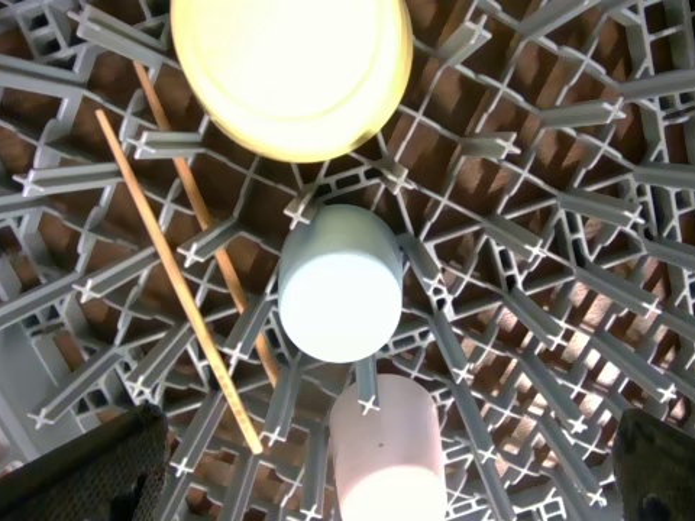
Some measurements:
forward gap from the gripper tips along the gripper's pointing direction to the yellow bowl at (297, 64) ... 14.6 cm
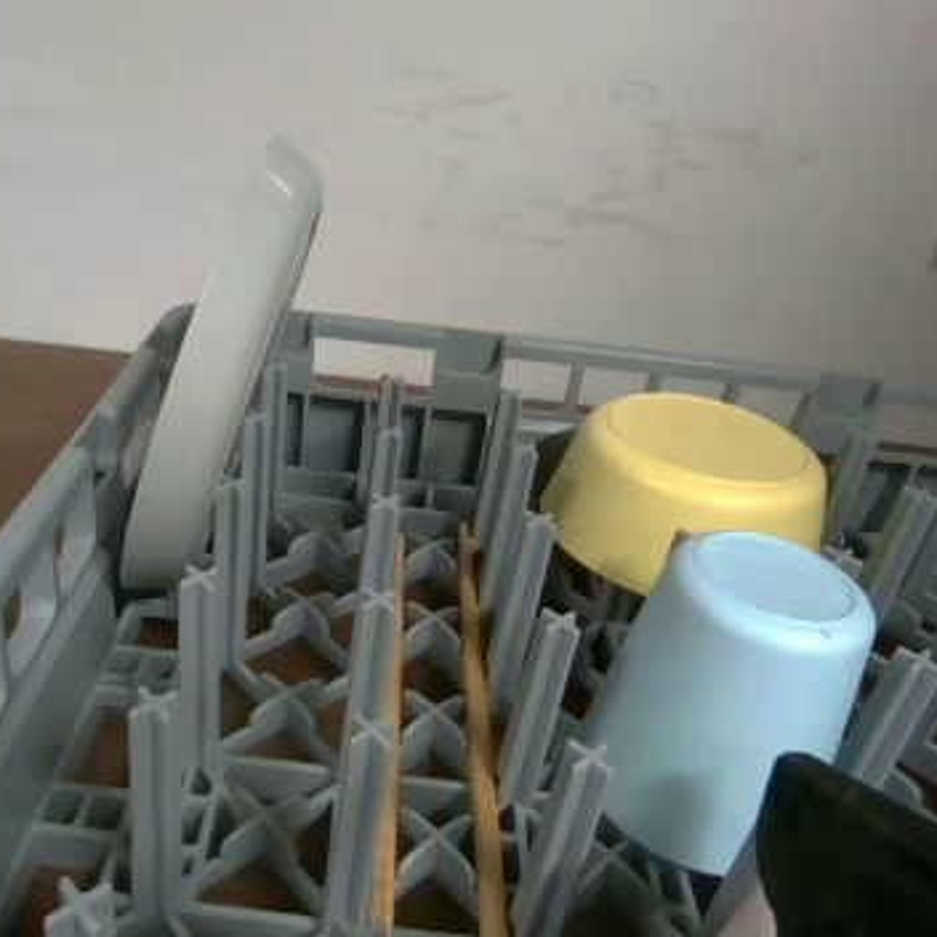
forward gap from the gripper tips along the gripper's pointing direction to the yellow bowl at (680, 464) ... 23.5 cm
